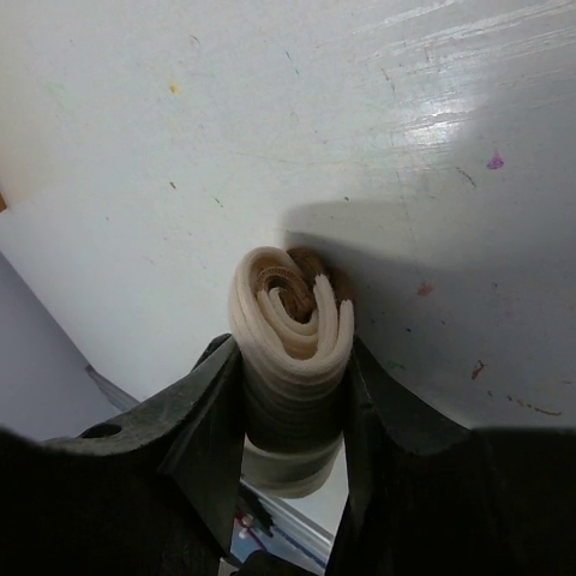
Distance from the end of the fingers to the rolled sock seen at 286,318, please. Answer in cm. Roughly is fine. 2 centimetres
